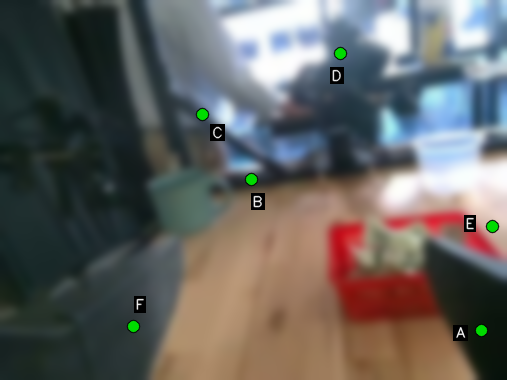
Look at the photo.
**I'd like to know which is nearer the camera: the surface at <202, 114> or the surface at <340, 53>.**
surface at <340, 53>

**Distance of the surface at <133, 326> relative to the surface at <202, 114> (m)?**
0.680

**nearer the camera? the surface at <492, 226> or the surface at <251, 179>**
surface at <492, 226>

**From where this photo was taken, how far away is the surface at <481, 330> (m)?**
0.079

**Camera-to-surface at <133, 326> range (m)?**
0.079

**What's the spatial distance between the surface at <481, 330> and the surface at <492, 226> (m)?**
0.430

